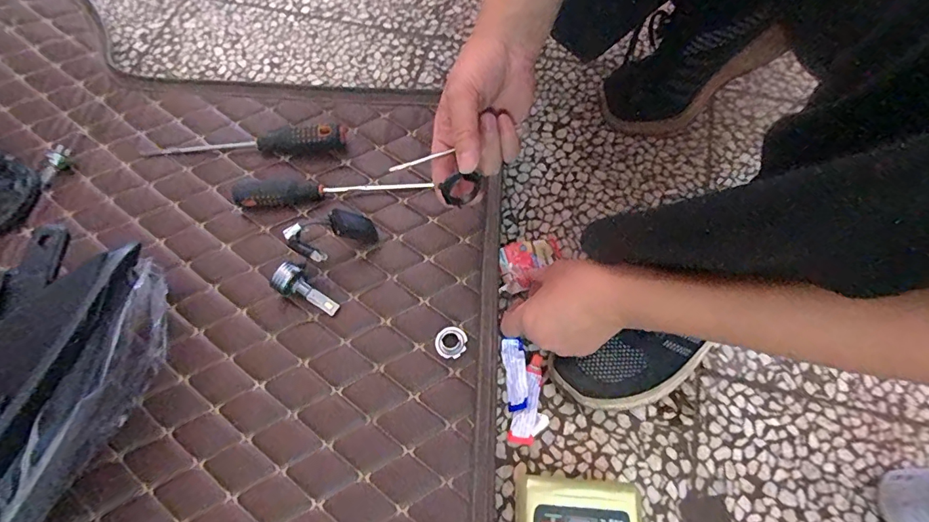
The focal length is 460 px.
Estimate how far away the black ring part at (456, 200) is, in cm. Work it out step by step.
Edges: (438, 188), (482, 188)
True size across the line of sight ~ 3.7 cm
Size in pixels = 482 - 438 = 44 px
Distance from the camera = focal length * true size / size in pixels = 460 * 3.7 / 44 = 38.7 cm
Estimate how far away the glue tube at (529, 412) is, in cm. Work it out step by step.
Edges: (541, 355), (517, 445)
True size across the line of sight ~ 9.2 cm
Size in pixels = sqrt((541 - 517)**2 + (445 - 355)**2) = 93 px
Distance from the camera = focal length * true size / size in pixels = 460 * 9.2 / 93 = 45.5 cm
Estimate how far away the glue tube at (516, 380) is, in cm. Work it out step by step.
Edges: (511, 338), (519, 411)
True size across the line of sight ~ 7.4 cm
Size in pixels = sqrt((519 - 511)**2 + (411 - 338)**2) = 73 px
Distance from the camera = focal length * true size / size in pixels = 460 * 7.4 / 73 = 46.6 cm
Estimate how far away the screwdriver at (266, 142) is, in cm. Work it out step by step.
Edges: (148, 152), (343, 149)
True size across the line of sight ~ 23.8 cm
Size in pixels = sqrt((343 - 148)**2 + (152 - 149)**2) = 195 px
Distance from the camera = focal length * true size / size in pixels = 460 * 23.8 / 195 = 56.1 cm
